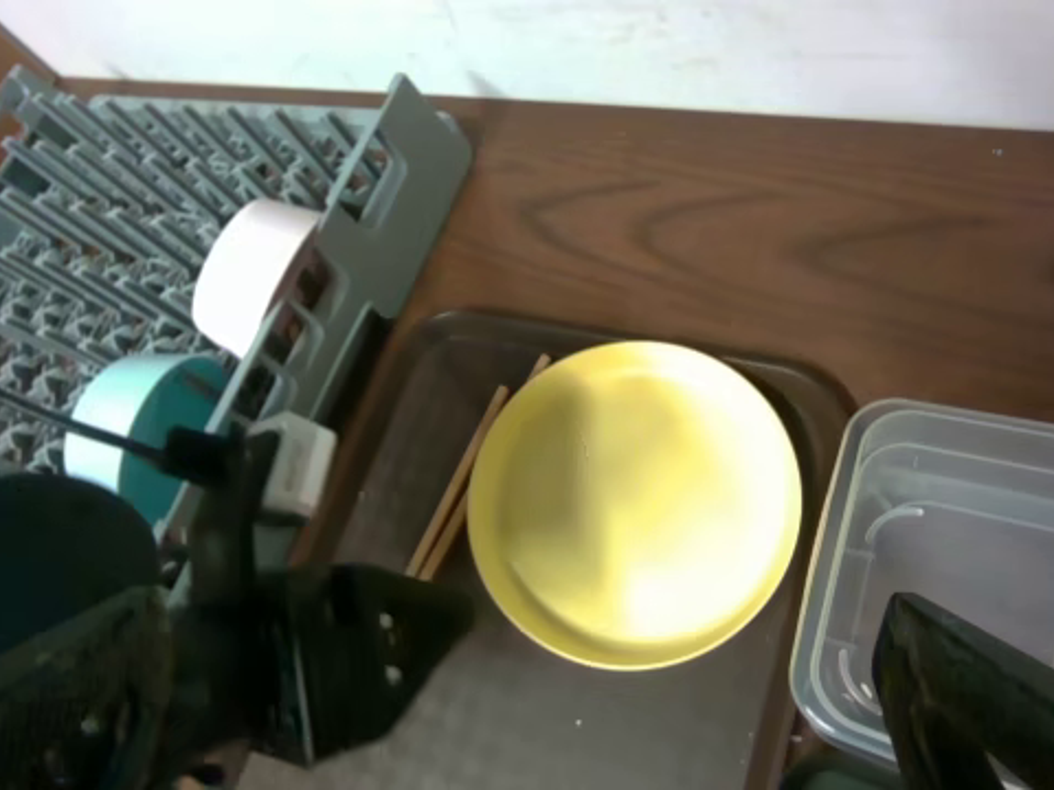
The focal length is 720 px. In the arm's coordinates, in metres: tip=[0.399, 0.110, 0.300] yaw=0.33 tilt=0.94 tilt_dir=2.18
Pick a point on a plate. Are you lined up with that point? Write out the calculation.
Plate: pixel (635, 503)
Going straight down, the gripper lands at: (734, 718)
Error right in the picture ≈ -0.040 m
Error up in the picture ≈ 0.113 m
Picture right, in the arm's axes = (cos(yaw), sin(yaw)) = (cos(0.33), sin(0.33)) = (0.946, 0.324)
Picture up, in the arm's axes = (-sin(yaw), cos(yaw)) = (-0.324, 0.946)
Move = error right · picture right + error up · picture up = -0.040 · (0.946, 0.324) + 0.113 · (-0.324, 0.946) = (-0.074, 0.094) m
New position = tip + move = (0.399, 0.110) + (-0.074, 0.094) = (0.325, 0.204) m
Distance to move = √((-0.074)² + 0.094²) = 0.120 m
Lined up (within 0.02 m)? 0.120 ≥ 0.02, so no
